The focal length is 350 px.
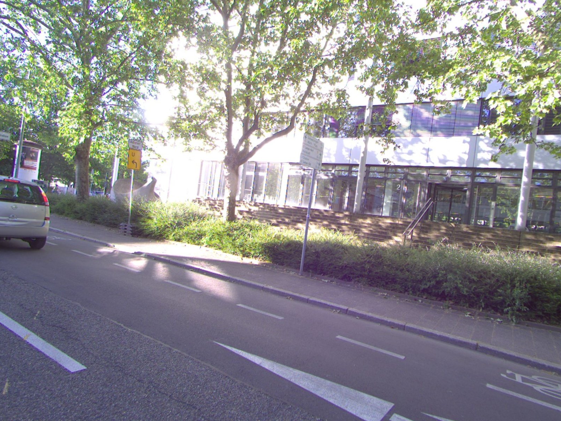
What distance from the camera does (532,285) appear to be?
640 centimetres

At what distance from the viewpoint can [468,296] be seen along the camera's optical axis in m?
7.09

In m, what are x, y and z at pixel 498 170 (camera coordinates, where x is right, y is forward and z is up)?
(11.75, 17.98, 2.08)

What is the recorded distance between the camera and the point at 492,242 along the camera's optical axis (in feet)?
43.1

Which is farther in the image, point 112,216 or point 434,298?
point 112,216

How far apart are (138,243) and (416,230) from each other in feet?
37.3

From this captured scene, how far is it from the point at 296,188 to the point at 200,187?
9740mm

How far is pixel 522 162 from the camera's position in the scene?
17.2 metres

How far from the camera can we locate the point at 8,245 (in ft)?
29.7

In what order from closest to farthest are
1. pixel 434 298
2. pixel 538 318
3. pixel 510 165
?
pixel 538 318 < pixel 434 298 < pixel 510 165

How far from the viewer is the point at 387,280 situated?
26.8ft

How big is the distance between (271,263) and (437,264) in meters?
4.58

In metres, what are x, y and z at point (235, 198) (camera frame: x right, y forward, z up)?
(-1.53, 12.07, 0.40)

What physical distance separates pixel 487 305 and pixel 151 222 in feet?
36.0

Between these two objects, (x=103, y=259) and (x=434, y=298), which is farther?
(x=103, y=259)

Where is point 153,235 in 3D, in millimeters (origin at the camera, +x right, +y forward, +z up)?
(-4656, 13048, -877)

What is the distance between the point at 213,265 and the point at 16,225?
174 inches

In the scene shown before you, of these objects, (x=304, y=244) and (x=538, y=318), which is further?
(x=304, y=244)

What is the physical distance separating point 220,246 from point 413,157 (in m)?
14.2

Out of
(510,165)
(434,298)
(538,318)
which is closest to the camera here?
(538,318)

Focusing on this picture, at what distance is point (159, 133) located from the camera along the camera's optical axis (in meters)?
19.8

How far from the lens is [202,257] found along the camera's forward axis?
10401mm

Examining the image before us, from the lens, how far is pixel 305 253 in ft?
30.7
